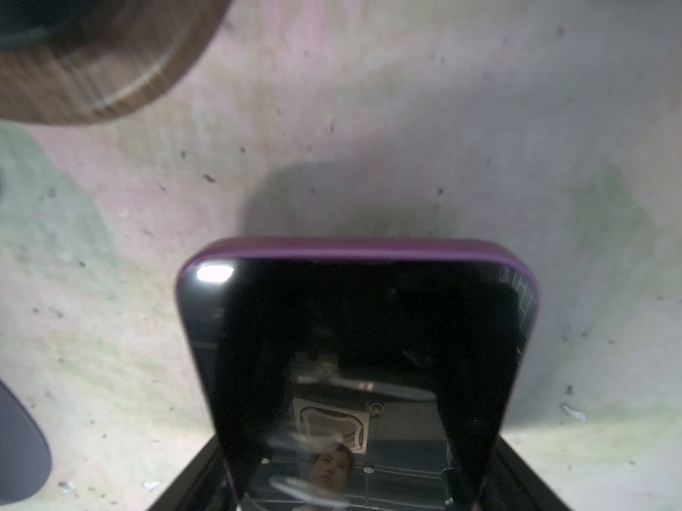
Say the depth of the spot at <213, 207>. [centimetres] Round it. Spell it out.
Seven centimetres.
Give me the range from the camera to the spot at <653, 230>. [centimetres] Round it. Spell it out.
Seven centimetres.
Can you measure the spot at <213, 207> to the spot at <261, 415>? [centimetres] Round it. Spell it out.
Five centimetres.
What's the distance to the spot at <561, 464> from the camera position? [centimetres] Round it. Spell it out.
Ten centimetres.
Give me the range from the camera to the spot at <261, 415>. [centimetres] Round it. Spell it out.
Seven centimetres.
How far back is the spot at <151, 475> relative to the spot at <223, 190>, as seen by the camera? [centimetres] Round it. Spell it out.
Four centimetres.
